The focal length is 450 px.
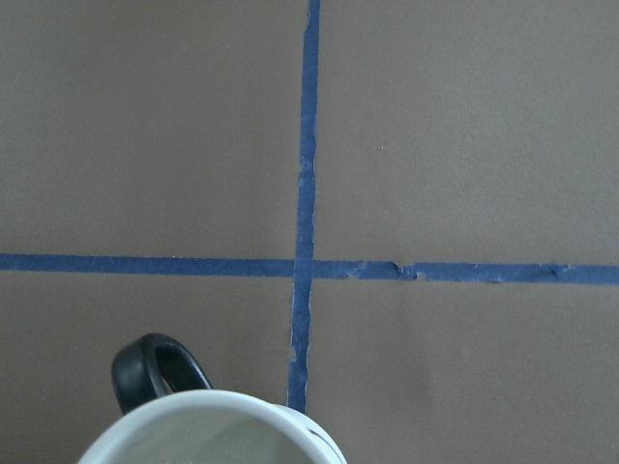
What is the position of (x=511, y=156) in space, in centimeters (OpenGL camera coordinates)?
(12.3, 4.8, -27.4)

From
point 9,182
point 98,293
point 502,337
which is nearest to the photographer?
point 502,337

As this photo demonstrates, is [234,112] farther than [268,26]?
No

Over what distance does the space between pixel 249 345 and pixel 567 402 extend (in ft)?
0.543

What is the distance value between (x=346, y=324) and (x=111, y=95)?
0.228 m

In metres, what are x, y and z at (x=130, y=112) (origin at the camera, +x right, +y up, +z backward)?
(-0.123, 0.084, -0.309)

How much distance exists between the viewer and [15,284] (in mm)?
271

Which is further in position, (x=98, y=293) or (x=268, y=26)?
(x=268, y=26)

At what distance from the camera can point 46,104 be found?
317mm

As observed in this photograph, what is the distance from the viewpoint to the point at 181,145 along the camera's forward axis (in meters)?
0.296

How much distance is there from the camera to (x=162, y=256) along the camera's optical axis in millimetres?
270

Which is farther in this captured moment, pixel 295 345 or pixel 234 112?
pixel 234 112

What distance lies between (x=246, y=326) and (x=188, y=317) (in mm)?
34

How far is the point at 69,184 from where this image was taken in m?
0.293

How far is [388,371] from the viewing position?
0.236 meters

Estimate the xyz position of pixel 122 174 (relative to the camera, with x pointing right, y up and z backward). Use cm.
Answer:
(-12.2, 3.9, -29.2)

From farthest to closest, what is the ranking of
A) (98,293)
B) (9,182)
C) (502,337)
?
(9,182)
(98,293)
(502,337)

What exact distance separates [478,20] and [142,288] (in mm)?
286

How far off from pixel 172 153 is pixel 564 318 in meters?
0.252

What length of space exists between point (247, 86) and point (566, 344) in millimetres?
249

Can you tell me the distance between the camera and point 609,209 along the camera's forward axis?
0.842 ft

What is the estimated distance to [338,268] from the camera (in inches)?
10.13

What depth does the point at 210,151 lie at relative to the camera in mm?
293
